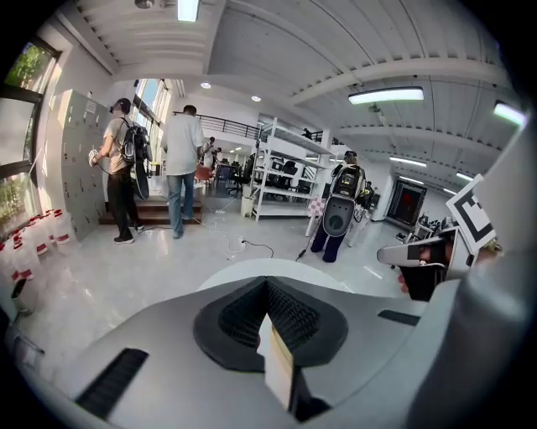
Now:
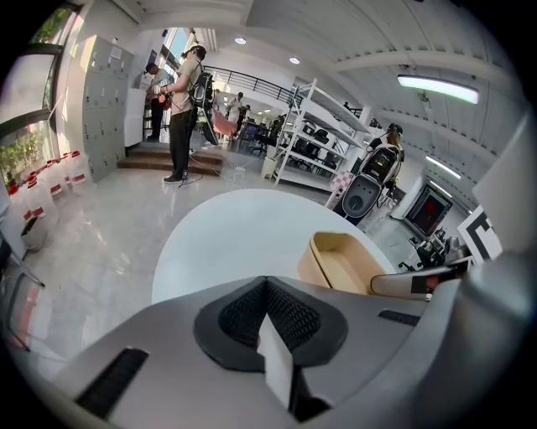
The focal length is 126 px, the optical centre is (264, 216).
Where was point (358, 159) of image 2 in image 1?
[327, 184]
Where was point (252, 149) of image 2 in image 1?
[228, 190]
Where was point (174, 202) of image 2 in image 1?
[161, 255]
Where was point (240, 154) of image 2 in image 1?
[217, 198]
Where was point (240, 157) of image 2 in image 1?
[218, 201]
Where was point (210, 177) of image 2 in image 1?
[191, 226]
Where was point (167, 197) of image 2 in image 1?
[153, 251]
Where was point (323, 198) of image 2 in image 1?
[304, 224]
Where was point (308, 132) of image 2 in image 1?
[277, 168]
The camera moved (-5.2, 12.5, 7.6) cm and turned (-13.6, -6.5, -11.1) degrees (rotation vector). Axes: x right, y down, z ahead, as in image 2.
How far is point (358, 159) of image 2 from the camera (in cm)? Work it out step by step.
Same point in image 1: (327, 184)
Lens distortion: too large to triangulate
Depth ~ 128.9 cm
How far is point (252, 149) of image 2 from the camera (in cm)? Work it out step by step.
Same point in image 1: (228, 190)
Lens distortion: too large to triangulate
Depth ~ 299.4 cm
